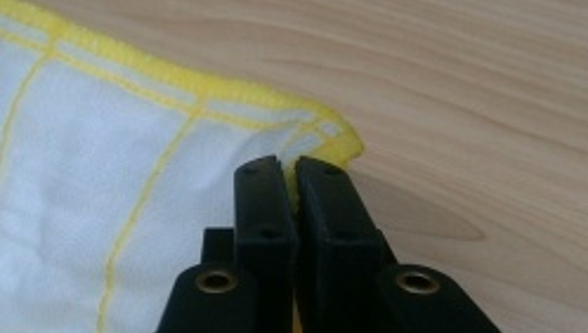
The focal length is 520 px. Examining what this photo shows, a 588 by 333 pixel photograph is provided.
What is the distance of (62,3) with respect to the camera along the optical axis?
25.7cm

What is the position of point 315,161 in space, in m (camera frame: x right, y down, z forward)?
(0.004, -0.001, 0.100)

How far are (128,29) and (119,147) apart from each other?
0.498ft

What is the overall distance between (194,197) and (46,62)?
55 mm

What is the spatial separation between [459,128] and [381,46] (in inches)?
2.08

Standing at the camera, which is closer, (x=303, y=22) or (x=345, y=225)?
(x=345, y=225)

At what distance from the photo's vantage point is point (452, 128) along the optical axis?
0.673 ft

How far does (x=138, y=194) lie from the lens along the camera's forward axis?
109mm

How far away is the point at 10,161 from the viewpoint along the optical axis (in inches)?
4.63

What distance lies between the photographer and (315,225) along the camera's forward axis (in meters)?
0.079

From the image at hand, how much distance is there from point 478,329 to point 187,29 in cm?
21.2

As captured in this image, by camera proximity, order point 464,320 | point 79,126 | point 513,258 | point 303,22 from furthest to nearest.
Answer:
point 303,22
point 513,258
point 79,126
point 464,320

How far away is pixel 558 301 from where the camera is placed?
16.7cm

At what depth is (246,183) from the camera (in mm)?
89

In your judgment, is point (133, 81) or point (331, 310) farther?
point (133, 81)

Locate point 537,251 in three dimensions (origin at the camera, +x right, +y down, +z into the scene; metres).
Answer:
(0.079, 0.028, 0.176)

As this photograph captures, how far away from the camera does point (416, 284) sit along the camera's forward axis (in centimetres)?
7.3
